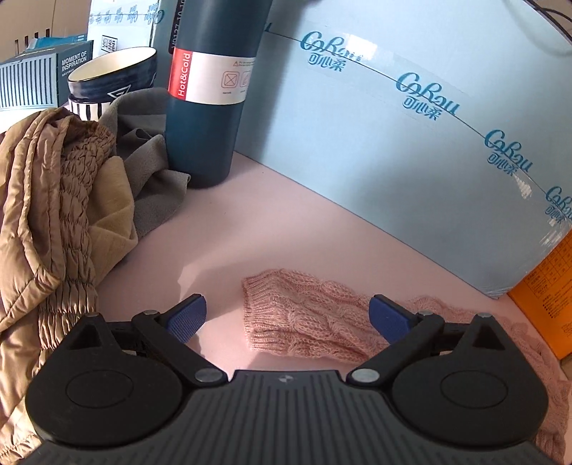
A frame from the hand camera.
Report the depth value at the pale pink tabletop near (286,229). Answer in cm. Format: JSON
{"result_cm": 22.8}
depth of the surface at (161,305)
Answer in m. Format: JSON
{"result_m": 0.148}
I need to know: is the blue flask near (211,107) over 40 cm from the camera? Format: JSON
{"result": false}
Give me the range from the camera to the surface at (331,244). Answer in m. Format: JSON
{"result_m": 0.232}
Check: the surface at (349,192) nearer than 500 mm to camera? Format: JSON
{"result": true}
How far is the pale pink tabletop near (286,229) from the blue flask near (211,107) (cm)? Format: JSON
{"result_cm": 11.7}
